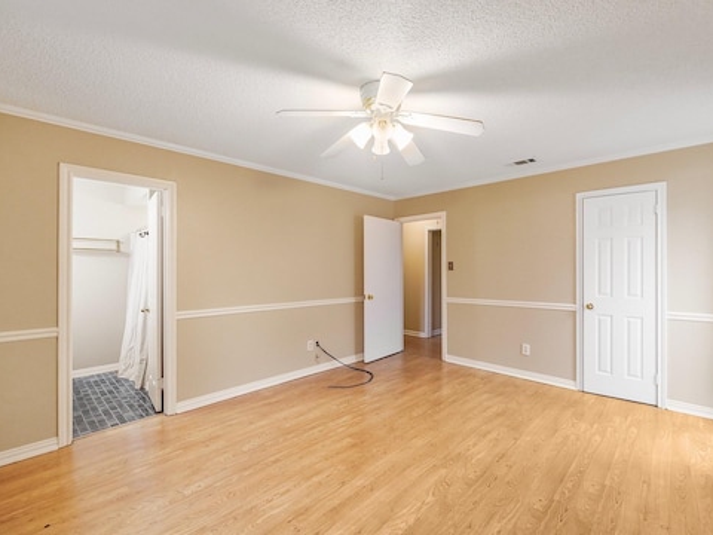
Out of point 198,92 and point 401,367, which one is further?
point 401,367

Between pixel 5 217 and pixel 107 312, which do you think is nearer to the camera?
pixel 5 217

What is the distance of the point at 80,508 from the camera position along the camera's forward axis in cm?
205

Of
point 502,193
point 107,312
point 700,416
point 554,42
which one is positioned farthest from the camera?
point 107,312

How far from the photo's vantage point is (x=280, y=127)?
274 cm

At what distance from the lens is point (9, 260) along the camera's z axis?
105 inches

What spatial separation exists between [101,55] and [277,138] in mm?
1228

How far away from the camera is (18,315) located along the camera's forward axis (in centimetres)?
268

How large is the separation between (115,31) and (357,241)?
3.33 metres

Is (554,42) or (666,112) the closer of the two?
(554,42)

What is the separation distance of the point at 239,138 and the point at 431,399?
293 cm

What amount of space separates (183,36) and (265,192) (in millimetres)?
2148

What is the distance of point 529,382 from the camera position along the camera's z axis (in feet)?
11.7

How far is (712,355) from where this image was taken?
8.11 feet

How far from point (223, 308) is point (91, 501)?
5.68 ft

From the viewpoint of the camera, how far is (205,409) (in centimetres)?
333

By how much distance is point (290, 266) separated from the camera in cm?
410

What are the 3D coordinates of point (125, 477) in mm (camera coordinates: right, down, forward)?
(-1386, 1295, 2309)

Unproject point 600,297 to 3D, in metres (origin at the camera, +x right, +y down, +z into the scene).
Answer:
(2.47, 0.30, 3.08)

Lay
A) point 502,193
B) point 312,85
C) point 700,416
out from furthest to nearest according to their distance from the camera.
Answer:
point 502,193
point 700,416
point 312,85

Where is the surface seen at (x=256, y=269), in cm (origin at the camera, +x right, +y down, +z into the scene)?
(-102, 2, 382)

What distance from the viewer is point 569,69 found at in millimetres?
1745

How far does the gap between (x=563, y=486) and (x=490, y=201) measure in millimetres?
3067
